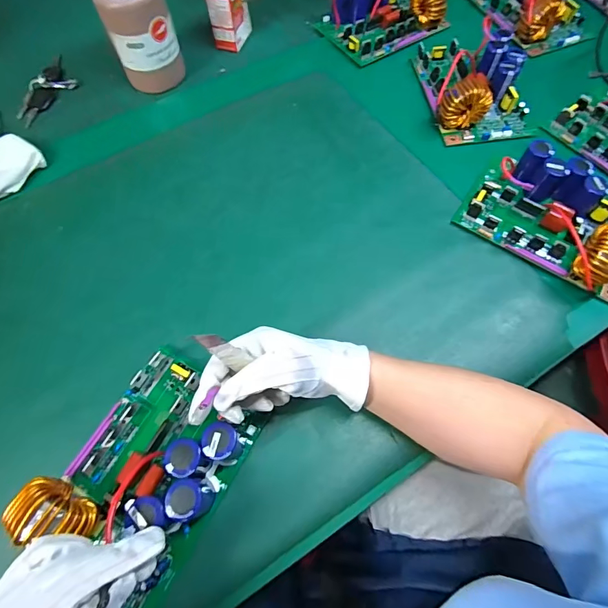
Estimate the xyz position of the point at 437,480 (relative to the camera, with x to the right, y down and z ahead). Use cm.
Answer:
(15.0, 19.5, 45.6)

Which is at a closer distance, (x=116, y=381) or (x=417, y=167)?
(x=116, y=381)

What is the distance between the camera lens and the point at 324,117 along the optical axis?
53.4 centimetres

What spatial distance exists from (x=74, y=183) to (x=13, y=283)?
0.505 feet

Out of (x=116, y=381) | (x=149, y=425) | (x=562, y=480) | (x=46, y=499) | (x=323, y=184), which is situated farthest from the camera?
(x=323, y=184)

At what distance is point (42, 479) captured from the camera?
335 mm

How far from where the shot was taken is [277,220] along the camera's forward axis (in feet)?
1.612

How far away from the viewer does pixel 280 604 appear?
21.37 inches

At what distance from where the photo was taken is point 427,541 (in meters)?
0.455

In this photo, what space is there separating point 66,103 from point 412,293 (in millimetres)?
587

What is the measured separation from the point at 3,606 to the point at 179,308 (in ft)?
0.902

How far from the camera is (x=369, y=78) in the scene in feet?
1.871

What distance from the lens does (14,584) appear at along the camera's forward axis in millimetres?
244

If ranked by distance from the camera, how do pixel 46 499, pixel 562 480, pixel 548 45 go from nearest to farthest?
pixel 562 480, pixel 46 499, pixel 548 45

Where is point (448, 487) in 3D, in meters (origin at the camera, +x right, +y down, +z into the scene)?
(0.162, 0.201, 0.454)

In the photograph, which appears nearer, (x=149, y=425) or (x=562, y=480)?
(x=562, y=480)

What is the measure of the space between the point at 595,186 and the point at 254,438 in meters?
0.469

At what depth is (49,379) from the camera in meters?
0.428

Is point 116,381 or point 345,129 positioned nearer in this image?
point 116,381

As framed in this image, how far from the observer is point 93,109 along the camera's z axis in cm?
57.4

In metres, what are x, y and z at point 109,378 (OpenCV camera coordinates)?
(-0.213, 0.079, 0.436)

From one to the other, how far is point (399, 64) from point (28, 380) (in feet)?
2.169

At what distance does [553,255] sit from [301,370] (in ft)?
1.086
